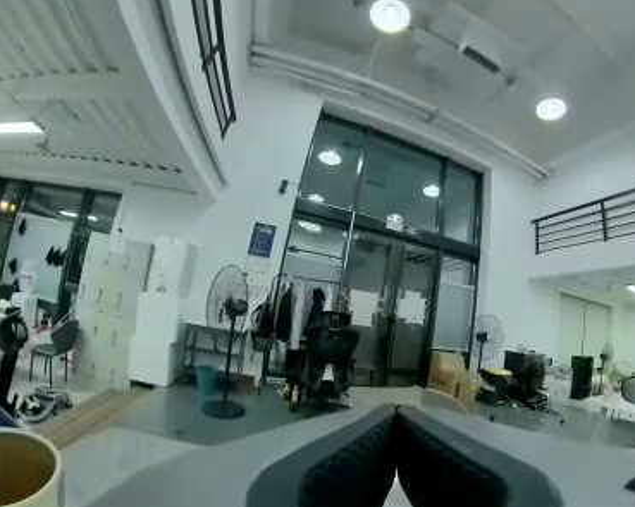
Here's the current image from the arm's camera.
Input: Camera-to-spot at pixel <527, 231> range? Use m. Number only.
Output: 4.31
Input: How far does the camera sit from the spot at pixel <246, 155>? Use m. Number only.
Output: 3.91
Input: Give me the direct distance from the spot at pixel <167, 378> to the spot at pixel <570, 286>. Use m. Number only.
Output: 7.10
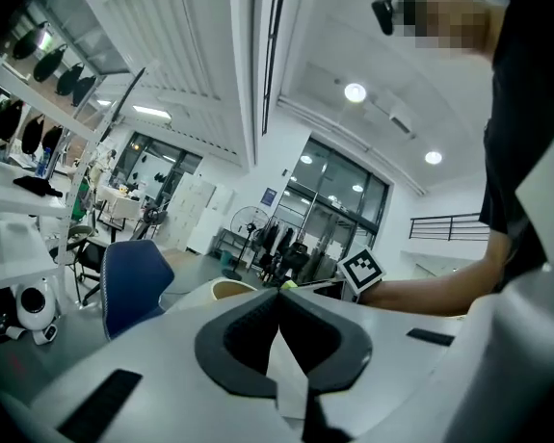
Input: Camera-to-spot at pixel <278, 115> range? Use m. Number only.
Output: 3.99
Input: How far does the camera sit from the spot at pixel <326, 176>? Use m. Number only.
Output: 4.47
Input: Give me the direct distance from the spot at pixel <347, 242> to the spot at pixel <151, 137>. Use m. Number only.
Output: 7.33
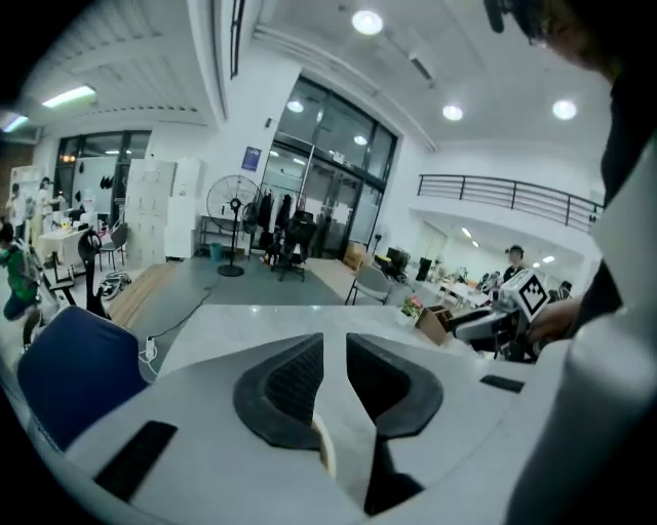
Input: Camera-to-spot at pixel <284, 138> range? Use m. Number only.
Output: 2.81
Input: How far does the camera sit from the spot at pixel <242, 272>? Use m. Number only.
Output: 2.31
Input: Give me the direct distance from the spot at pixel <242, 272> to the spot at pixel <200, 248>. Use m. Number only.
Output: 1.16
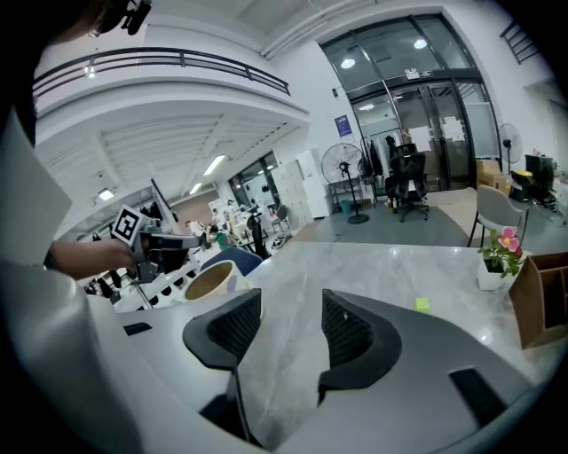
Input: Camera-to-spot at pixel <298, 234> range? Use m. Number only.
Output: 3.25
Input: How far does the camera sit from the spot at pixel <179, 192>? Use m. Number only.
Output: 4.36
Input: Give me the direct distance from the spot at pixel <192, 200> to the spot at pixel <179, 192>. Use m. Number only.
Output: 0.60
